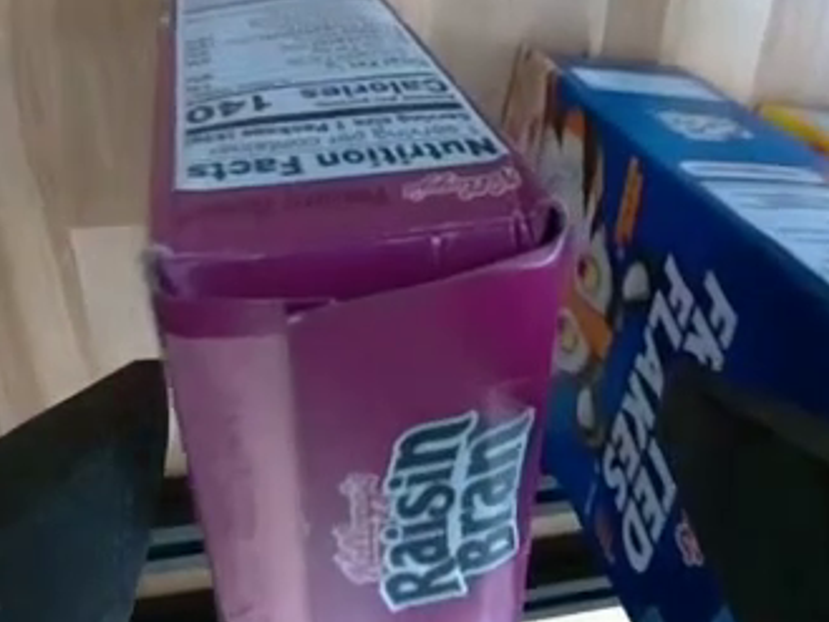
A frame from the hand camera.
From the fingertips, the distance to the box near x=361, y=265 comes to 4.0 cm.
